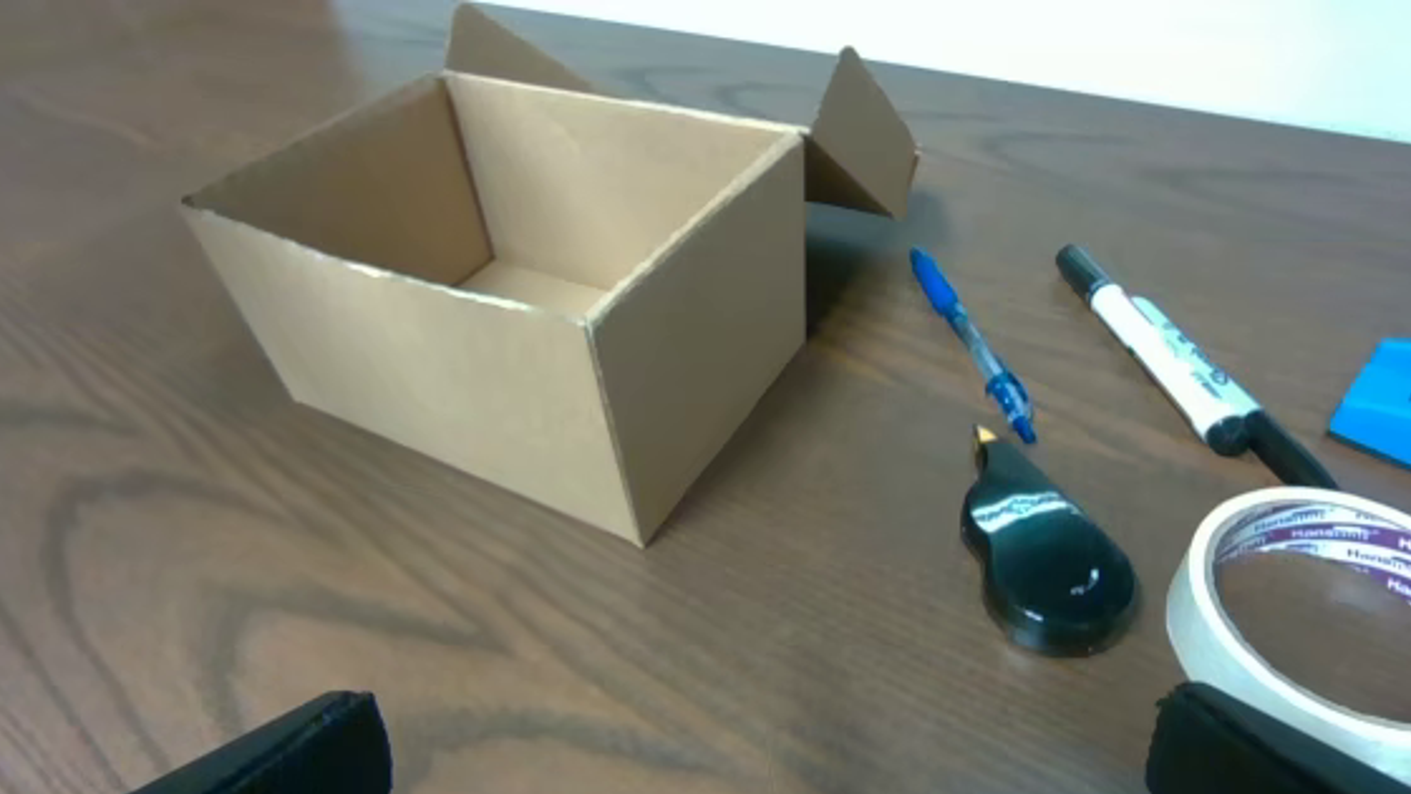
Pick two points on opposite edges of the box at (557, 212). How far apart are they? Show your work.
Actual size ≈ 21.5 cm
Endpoints: (399, 91), (773, 378)
Size in pixels = √((773 − 399)² + (378 − 91)²) = 471 px
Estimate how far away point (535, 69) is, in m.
0.439
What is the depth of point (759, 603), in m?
0.275
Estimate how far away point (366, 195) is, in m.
0.364
